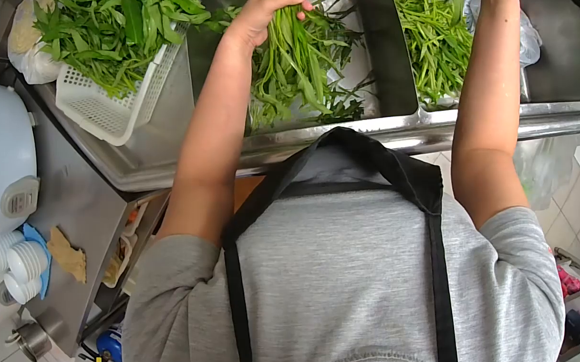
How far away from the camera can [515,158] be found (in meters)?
0.93

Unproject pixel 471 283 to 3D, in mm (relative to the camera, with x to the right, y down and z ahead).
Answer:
(140, 79, 182)

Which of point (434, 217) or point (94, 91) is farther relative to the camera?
point (94, 91)

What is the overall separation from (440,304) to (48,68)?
0.79 m

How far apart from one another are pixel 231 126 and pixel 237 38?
0.12 m

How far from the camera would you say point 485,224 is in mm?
241

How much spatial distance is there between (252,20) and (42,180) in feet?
2.31

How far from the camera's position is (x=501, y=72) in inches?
10.06

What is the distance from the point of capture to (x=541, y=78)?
62.6cm

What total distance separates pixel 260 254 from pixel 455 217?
0.550 feet

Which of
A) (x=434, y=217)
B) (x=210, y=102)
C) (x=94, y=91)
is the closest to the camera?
(x=434, y=217)

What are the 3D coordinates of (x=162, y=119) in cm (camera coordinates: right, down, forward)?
(-25.8, -12.4, 54.7)

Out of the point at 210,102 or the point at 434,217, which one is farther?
the point at 210,102

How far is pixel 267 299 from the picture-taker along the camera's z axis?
195 mm

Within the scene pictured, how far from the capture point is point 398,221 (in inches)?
9.05

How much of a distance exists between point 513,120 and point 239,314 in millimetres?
364

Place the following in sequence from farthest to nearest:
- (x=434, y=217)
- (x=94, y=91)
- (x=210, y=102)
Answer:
(x=94, y=91) → (x=210, y=102) → (x=434, y=217)

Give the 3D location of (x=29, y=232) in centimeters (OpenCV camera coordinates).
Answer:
(-79.5, 16.8, 61.9)

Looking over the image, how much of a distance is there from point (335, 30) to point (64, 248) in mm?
981

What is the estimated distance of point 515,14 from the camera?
0.723 ft

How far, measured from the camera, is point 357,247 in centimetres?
22.2

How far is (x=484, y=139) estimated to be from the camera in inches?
11.32
